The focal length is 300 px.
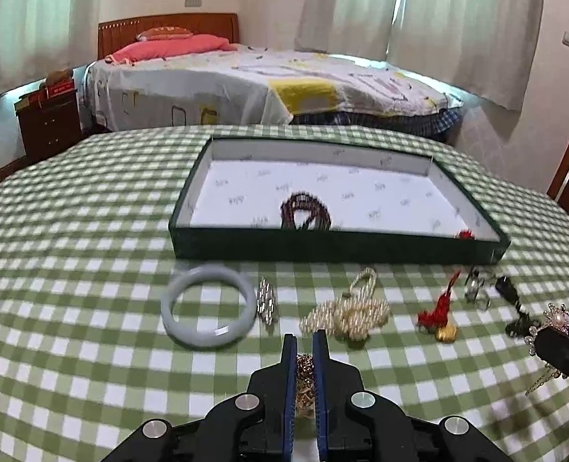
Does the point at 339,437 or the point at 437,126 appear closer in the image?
the point at 339,437

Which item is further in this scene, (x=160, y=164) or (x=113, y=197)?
(x=160, y=164)

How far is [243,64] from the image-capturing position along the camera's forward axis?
0.939 m

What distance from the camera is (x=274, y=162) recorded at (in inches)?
15.94

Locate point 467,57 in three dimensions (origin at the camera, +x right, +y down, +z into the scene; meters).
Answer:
(0.984, -1.021, 1.250)

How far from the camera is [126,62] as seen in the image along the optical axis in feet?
5.010

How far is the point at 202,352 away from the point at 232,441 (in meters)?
0.128

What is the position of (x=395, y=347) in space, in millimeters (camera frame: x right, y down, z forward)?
(77, 80, 187)

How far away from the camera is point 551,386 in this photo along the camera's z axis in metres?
0.149

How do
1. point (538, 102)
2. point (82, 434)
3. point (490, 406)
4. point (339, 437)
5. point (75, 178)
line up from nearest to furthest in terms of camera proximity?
1. point (339, 437)
2. point (82, 434)
3. point (490, 406)
4. point (75, 178)
5. point (538, 102)

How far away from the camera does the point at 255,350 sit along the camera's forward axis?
0.594ft

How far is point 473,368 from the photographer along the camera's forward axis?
0.171 m

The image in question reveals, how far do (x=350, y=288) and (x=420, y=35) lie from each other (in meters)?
1.855

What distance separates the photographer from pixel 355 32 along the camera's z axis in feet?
5.433

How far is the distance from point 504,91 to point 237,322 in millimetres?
1798

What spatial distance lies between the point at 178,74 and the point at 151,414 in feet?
3.155

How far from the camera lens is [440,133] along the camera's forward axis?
1.461 metres

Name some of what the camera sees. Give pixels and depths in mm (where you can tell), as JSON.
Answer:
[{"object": "silver clip", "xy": [266, 305], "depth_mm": 204}, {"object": "dark bead bracelet", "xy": [304, 205]}, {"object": "jade bangle", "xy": [207, 306]}, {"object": "pearl strand", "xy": [351, 312]}, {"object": "green tray", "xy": [336, 249], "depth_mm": 242}, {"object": "ring", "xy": [477, 289]}]
